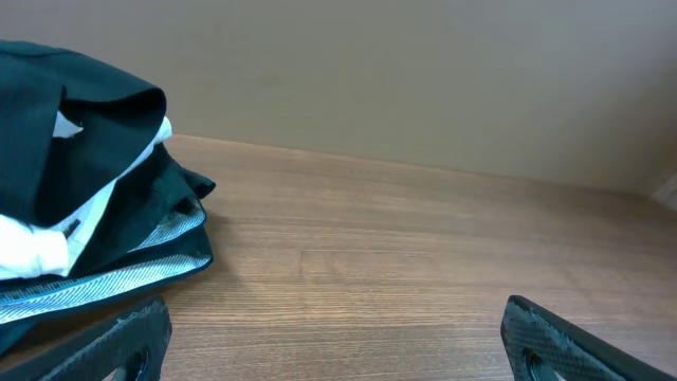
- With respect to the gripper, is the fabric seen at x=40, y=253 located on the left or on the right? Use a full sentence.
- To grasp the fabric seen at x=40, y=253, the jaws have to slide left.
- How far does the TCP still need to travel forward to reach the level of the fabric seen at x=40, y=253, in millimeters? Use a full sentence.
- The remaining forward travel before the fingers are even with the fabric seen at x=40, y=253 is 86 mm.
